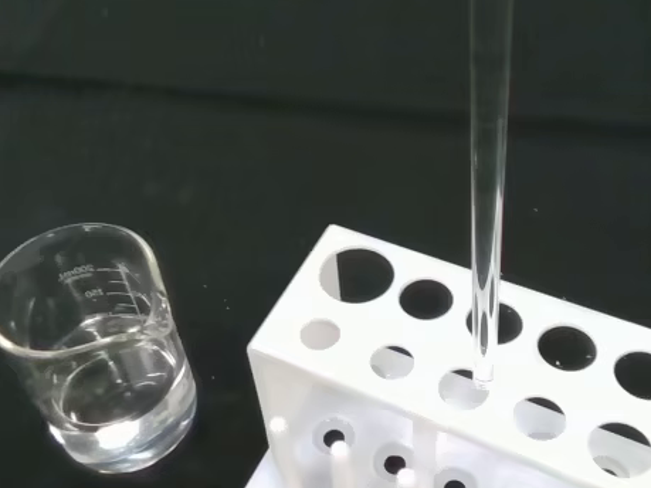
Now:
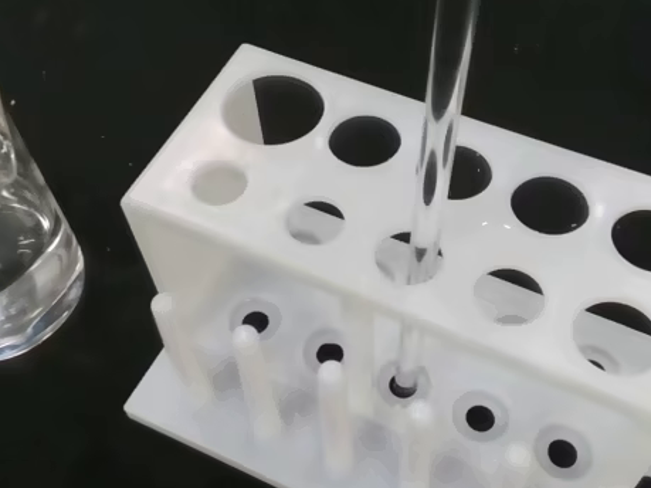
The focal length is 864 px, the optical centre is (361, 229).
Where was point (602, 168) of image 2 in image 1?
[604, 319]
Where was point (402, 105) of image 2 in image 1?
[453, 271]
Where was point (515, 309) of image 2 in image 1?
[544, 427]
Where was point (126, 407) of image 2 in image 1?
out of view
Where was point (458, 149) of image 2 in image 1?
[500, 305]
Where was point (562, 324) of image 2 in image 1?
[580, 438]
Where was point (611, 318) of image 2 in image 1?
[619, 433]
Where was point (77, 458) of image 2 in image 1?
out of view
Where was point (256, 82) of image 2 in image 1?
[339, 254]
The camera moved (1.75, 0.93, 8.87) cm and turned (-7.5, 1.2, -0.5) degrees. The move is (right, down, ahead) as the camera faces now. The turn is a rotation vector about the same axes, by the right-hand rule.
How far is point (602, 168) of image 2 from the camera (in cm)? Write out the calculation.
In image 1: (604, 319)
Lens distortion: small
Corrected for the turn = (604, 319) rotated by (7.5, -1.2, 0.5) degrees = (583, 207)
Shift in y = 207 − 168 = 39 px
Pixels from centre = 207 − 229 = -22 px
Depth = (focal length × move down − pixels from centre × move ahead) / shift = (864 × 0.93 − (-22) × 8.87) / 39 = (803.52 − (-195.14)) / 39 = 998.66 / 39 = 25.6 cm
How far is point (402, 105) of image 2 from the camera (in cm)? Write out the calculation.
In image 1: (453, 271)
Lens distortion: small
Corrected for the turn = (453, 271) rotated by (7.5, -1.2, 0.5) degrees = (435, 158)
Shift in y = 158 − 105 = 53 px
Pixels from centre = 158 − 229 = -71 px
Depth = (focal length × move down − pixels from centre × move ahead) / shift = (864 × 0.93 − (-71) × 8.87) / 53 = (803.52 − (-629.77)) / 53 = 1433.29 / 53 = 27.0 cm
